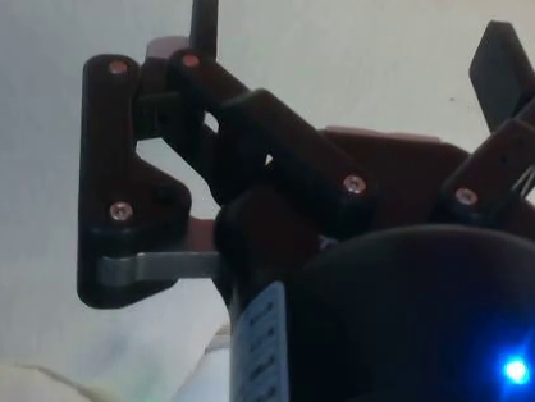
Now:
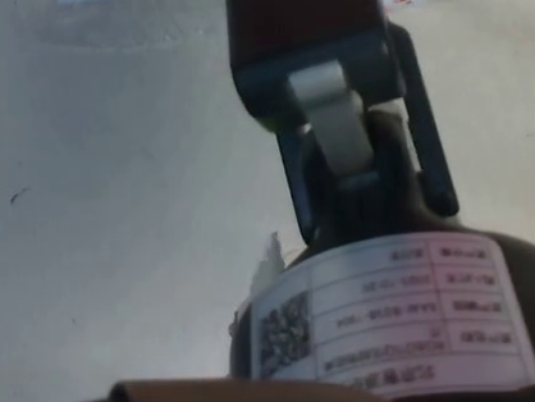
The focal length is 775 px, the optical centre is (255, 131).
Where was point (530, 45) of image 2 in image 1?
out of view
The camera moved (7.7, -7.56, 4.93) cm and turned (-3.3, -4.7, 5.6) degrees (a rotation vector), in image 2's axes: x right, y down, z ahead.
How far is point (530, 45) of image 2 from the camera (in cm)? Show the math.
Same point in image 1: out of view, so can't triangulate
Depth by eye ~ 40.5 cm
